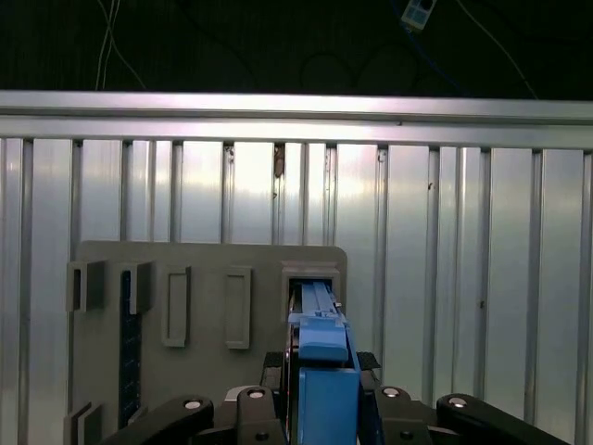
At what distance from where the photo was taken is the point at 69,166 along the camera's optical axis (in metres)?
0.289

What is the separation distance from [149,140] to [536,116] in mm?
302

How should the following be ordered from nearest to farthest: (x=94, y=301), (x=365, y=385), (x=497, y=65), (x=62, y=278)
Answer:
(x=365, y=385), (x=94, y=301), (x=62, y=278), (x=497, y=65)

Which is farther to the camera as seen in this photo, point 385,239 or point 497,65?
point 497,65

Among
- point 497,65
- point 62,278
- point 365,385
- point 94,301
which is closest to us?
point 365,385

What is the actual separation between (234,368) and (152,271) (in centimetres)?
9.6

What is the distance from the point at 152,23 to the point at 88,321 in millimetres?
1138

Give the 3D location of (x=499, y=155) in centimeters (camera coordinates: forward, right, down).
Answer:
(28.5, 16.1, -5.6)

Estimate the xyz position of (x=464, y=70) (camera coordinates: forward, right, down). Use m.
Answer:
(1.114, 0.521, -0.476)

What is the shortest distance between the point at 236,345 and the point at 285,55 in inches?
41.28

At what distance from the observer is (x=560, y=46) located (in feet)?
3.663

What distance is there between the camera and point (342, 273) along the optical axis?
280 millimetres

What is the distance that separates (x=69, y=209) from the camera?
288 mm

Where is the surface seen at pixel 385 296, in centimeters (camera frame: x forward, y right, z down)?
(28.6, 7.1, 5.4)

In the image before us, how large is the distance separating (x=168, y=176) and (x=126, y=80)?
3.397 ft

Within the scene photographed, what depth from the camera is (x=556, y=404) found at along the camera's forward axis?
28.4 cm

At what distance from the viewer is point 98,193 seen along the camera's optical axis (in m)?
0.289

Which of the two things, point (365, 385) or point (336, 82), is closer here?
point (365, 385)

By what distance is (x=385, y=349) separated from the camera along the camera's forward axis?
0.286m

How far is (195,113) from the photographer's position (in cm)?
28.7

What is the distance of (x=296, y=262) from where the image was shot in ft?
0.883

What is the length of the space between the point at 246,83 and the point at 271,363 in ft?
3.631
